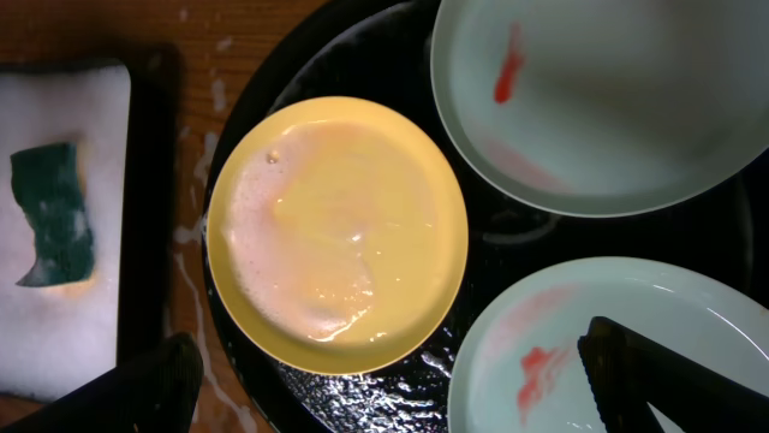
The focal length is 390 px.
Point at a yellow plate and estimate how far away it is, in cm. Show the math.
Location: (316, 359)
Edges: (337, 98), (337, 373)
Size in the image = 373 − 98 = 275 px
Physical size ≈ 18.3 cm
Distance = focal length × physical size / size in the image = 390 × 18.3 / 275 = 26.0 cm
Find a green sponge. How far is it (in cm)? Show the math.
Location: (43, 166)
Edges: (48, 145), (56, 284)
Size in the image = √((56 − 48)² + (284 − 145)²) = 139 px
Physical size ≈ 11.2 cm
Distance = focal length × physical size / size in the image = 390 × 11.2 / 139 = 31.4 cm
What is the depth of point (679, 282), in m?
0.207
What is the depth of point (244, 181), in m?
0.285
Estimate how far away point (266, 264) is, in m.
0.286
